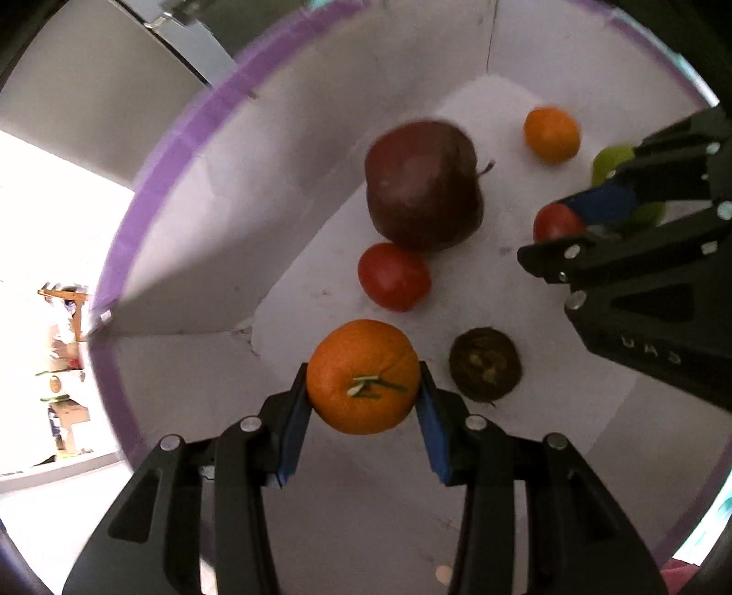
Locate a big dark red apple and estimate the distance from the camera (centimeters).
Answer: <423, 186>, 10.6 cm
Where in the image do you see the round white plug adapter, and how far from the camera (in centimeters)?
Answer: This photo doesn't show any round white plug adapter.
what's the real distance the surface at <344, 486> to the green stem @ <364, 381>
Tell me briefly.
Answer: A string stretched from the surface at <344, 486> to the green stem @ <364, 381> would measure 10.6 cm.
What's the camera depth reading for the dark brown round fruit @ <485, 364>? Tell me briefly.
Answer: The distance between the lens and the dark brown round fruit @ <485, 364> is 12.6 cm.
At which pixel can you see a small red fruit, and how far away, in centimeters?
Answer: <555, 222>, 10.1 cm
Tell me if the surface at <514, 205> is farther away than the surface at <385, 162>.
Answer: yes
